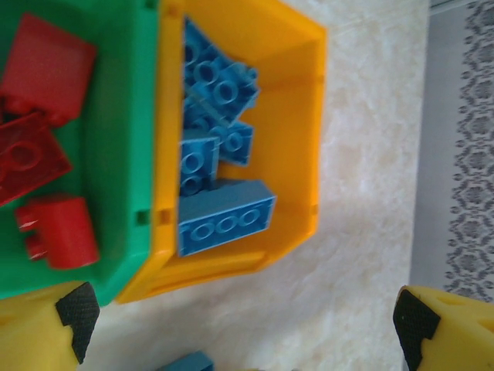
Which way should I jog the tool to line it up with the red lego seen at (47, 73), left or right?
left

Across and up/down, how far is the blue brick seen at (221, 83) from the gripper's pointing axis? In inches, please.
left 1 and up 2

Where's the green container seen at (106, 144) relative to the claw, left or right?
left

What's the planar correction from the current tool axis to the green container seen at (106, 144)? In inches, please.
left 3 and up 1

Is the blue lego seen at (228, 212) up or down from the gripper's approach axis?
down

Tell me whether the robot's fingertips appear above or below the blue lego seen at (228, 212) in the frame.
below

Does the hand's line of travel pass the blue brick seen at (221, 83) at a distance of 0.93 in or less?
no

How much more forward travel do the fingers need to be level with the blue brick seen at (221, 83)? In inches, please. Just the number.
5

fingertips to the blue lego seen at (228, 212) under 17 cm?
yes

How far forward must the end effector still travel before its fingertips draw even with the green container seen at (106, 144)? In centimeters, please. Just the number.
7

